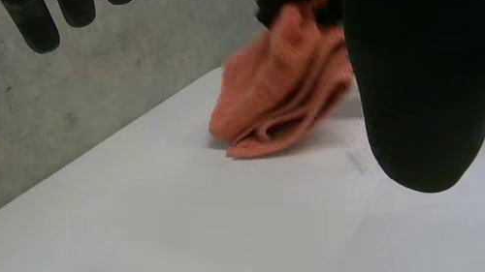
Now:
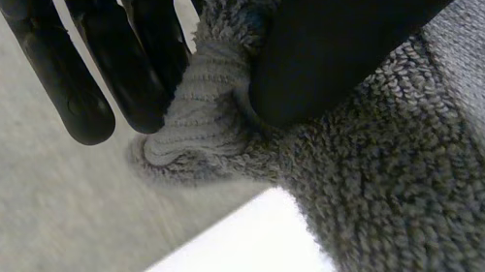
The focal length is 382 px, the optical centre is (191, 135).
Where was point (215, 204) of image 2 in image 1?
[31, 167]
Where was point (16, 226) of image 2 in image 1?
out of view
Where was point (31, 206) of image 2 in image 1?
out of view
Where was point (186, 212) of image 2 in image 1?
out of view
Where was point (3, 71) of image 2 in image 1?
out of view
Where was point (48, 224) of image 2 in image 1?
out of view
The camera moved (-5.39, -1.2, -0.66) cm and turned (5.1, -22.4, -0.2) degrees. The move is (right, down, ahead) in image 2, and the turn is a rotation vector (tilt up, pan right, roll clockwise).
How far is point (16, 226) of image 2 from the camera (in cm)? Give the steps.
Match in image 1: out of view, so can't triangulate
Depth ≈ 58.4 cm
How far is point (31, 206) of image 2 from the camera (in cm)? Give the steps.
Match in image 1: out of view, so can't triangulate
Depth ≈ 59.4 cm
